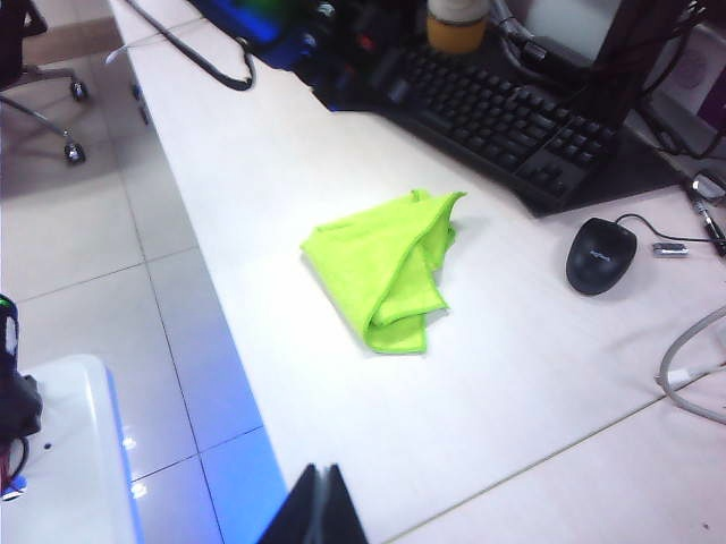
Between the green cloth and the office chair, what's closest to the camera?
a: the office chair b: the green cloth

b

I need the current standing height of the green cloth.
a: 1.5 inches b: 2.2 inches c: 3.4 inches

a

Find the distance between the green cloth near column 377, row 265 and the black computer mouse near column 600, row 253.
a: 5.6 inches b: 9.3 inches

b

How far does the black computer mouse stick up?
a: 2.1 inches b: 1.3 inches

b

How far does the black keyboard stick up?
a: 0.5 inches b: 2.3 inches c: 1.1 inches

b

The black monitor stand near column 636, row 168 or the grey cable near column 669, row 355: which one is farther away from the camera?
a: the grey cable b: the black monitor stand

b

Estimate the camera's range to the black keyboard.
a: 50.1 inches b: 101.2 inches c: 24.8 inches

c

